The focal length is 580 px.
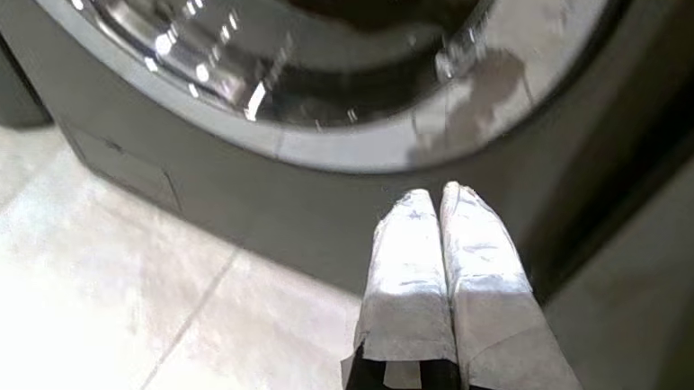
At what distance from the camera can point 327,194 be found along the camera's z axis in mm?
638

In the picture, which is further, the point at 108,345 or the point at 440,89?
the point at 108,345

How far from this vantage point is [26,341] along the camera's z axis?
791 mm

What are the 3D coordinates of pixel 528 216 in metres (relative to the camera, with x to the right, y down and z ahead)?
(0.171, 0.020, 0.540)

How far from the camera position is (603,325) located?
58.3 cm

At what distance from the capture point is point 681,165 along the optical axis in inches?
16.41

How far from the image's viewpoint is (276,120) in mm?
557

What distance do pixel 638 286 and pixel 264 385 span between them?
491mm

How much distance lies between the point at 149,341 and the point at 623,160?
63.7 cm

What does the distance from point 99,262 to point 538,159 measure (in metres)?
0.647

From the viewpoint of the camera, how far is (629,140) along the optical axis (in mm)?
445

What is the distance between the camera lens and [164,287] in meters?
0.838

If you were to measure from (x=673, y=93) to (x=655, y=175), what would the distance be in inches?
3.17

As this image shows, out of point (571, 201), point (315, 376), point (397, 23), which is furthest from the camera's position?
point (315, 376)

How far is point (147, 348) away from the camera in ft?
2.604

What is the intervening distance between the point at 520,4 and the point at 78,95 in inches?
21.51

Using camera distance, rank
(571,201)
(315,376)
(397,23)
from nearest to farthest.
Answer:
(397,23), (571,201), (315,376)

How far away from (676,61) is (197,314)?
66.8cm

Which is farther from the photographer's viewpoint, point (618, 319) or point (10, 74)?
point (10, 74)

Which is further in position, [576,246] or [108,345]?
[108,345]

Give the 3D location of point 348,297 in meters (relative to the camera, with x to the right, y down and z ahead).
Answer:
(0.003, 0.149, 0.843)

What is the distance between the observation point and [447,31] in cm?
41.0

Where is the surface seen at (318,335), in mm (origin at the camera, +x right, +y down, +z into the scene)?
(-39, 197, 813)
